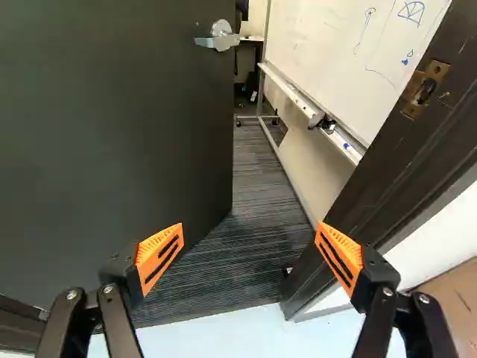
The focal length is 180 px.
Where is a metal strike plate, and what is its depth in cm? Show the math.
Pixel: (422, 83)
Edge pixels: (410, 79), (433, 93)
Size in pixels = √((433 - 410)² + (93 - 79)²) = 27 px
Actual size ≈ 4.0 cm
Depth = focal length · actual size / size in pixels = 180 · 4.0 / 27 = 26.7 cm
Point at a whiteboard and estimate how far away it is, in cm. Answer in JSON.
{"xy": [352, 54], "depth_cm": 72.8}
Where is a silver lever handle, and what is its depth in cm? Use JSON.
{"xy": [224, 39], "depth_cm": 52.8}
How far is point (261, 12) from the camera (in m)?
2.544
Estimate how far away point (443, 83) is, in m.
0.222
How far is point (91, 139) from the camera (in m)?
0.466
